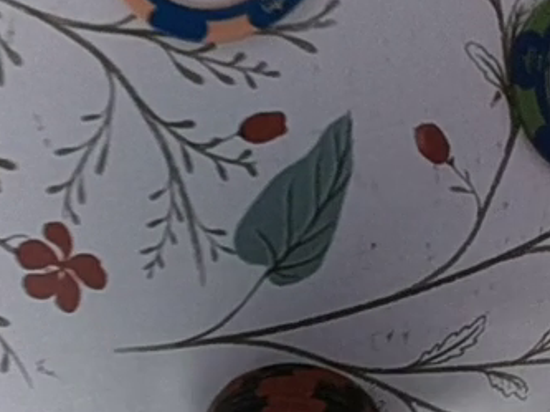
What's the depth of the surface at <76, 344> in this frame?
Answer:
Approximately 10.9 cm.
The surface at <362, 42> closer than 13 cm to the lens? (yes/no)
Answer:
Yes.
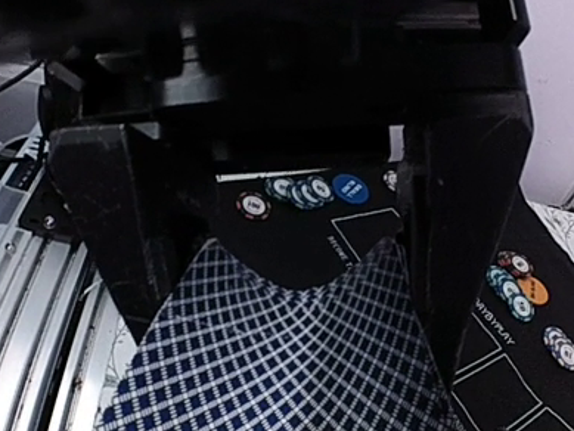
What's the depth of the surface at <143, 56> in this frame?
Answer:
Approximately 9.2 cm.
The surface at <496, 222> closer than 6 cm to the lens? (yes/no)
Answer:
No.
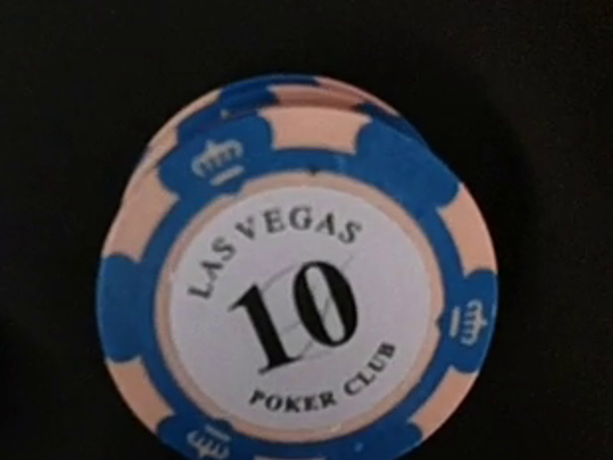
What's the depth of the surface at <229, 173> in this frame?
Answer:
Approximately 6.0 cm.
The surface at <548, 324> closer than 10 cm to the lens? (yes/no)
Answer:
Yes.
